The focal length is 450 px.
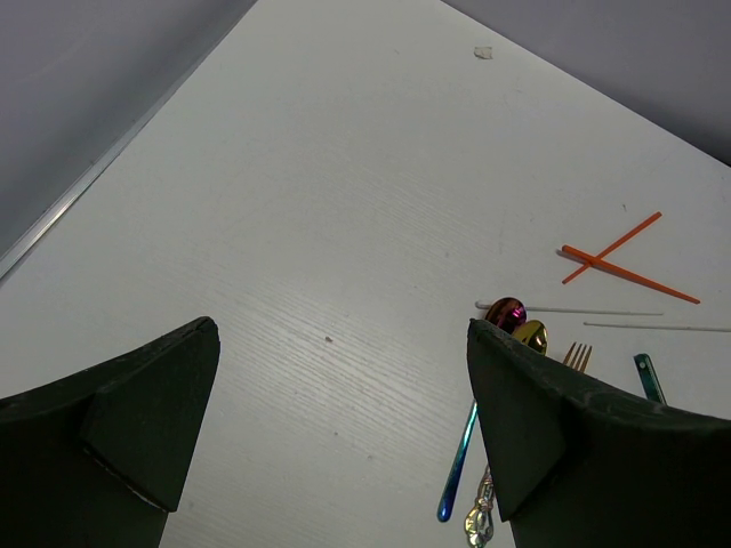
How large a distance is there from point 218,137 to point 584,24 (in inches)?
18.80

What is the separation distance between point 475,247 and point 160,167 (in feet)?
1.06

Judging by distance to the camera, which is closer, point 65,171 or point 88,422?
point 88,422

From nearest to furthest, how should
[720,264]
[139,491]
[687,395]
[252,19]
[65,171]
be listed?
[139,491] → [65,171] → [687,395] → [252,19] → [720,264]

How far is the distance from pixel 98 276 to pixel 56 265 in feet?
0.11

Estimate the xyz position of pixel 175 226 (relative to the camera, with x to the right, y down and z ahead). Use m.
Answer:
(-0.164, -0.047, 0.404)

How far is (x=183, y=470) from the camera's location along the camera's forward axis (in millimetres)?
122

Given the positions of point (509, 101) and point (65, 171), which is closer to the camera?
point (65, 171)

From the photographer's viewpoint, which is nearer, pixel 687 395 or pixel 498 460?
pixel 498 460

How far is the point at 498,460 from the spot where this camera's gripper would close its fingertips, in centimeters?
6.2

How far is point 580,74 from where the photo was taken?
61.7 cm

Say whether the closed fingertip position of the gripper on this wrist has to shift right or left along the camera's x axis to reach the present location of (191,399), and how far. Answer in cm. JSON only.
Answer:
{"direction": "left", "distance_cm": 4.1}

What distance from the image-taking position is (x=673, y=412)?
2.84 inches

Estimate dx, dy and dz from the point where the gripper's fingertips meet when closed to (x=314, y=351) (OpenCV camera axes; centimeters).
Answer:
(-3.2, 4.7, 24.4)

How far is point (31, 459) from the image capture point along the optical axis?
0.07m

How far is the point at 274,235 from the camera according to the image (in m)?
0.42

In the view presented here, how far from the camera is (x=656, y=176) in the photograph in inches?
22.85

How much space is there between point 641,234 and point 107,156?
59.2 cm

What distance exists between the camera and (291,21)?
0.53 m

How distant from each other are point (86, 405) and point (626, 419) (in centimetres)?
8.9

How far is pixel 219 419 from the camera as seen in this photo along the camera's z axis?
357 mm

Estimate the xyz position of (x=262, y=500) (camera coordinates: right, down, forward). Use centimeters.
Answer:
(-7.3, 17.1, 34.3)

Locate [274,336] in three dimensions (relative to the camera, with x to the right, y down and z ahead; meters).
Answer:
(-0.071, 0.050, 0.390)

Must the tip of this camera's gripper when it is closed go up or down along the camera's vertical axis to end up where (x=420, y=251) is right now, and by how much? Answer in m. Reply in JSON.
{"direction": "up", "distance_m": 0.044}

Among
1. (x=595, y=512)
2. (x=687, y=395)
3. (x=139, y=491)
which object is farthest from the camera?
(x=687, y=395)

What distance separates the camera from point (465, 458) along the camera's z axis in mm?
390

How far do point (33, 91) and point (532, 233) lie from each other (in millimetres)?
483
